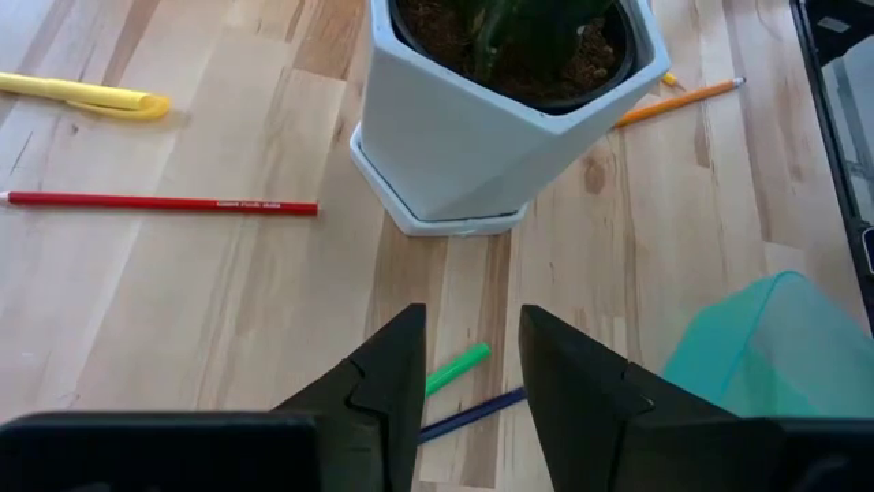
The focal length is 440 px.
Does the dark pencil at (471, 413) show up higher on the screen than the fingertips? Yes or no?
No.

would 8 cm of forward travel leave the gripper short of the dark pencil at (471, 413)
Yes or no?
Yes.

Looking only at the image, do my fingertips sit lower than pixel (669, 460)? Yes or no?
No.

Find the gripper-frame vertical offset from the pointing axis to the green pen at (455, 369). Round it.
4 in down.

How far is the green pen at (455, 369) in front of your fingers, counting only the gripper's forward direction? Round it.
Roughly 5 in.

